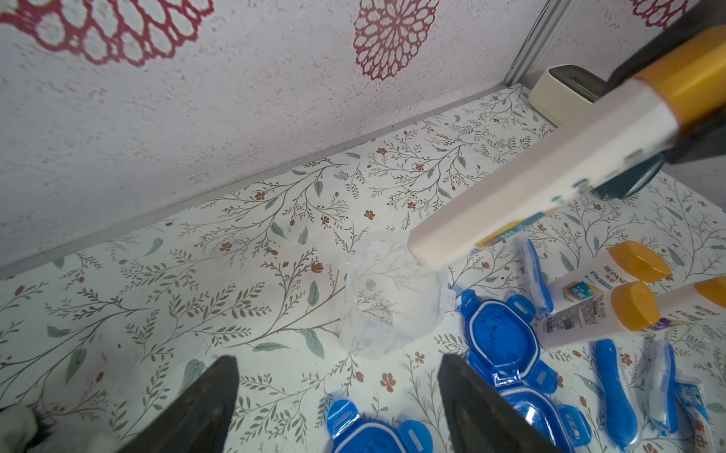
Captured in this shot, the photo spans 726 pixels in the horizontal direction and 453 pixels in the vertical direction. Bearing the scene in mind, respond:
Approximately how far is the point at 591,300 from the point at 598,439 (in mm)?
134

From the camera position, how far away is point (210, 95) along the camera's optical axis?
299 mm

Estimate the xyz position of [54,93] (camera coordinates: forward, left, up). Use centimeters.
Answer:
(22.1, 25.5, 10.8)

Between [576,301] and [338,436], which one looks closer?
[338,436]

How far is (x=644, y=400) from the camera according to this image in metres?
0.285

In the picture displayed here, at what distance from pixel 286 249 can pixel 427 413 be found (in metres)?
0.240

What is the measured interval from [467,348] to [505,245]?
164 mm

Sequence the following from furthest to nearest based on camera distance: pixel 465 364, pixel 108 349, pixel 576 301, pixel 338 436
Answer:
pixel 576 301, pixel 108 349, pixel 338 436, pixel 465 364

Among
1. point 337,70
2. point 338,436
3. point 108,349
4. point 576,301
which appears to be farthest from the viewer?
point 337,70

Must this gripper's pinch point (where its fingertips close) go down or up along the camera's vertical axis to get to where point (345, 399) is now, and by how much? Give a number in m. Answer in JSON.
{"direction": "down", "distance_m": 0.117}

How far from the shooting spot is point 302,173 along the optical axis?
42.6cm

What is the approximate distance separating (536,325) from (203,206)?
480 mm

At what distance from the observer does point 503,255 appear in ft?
1.204

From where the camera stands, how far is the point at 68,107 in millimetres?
233

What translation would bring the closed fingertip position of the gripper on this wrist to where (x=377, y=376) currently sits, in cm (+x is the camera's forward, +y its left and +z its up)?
(18.0, -3.5, -10.5)

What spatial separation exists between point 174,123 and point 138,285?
187mm

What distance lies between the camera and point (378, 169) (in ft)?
1.459

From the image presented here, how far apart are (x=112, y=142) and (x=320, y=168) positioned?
0.864ft

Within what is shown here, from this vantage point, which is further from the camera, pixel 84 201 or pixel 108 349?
pixel 84 201

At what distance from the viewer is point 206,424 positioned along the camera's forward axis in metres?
0.074

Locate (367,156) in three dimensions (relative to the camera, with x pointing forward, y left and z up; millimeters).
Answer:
(460, -39, 115)

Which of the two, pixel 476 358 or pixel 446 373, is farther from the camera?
pixel 476 358

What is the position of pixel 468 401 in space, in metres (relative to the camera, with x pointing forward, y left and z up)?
(0.075, -0.037, -0.049)

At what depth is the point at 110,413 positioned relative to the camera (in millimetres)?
240

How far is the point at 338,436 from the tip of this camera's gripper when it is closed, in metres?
0.203

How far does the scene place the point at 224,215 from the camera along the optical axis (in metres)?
0.370

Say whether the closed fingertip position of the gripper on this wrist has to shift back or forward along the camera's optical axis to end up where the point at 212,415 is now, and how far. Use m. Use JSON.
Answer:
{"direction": "back", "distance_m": 0.019}
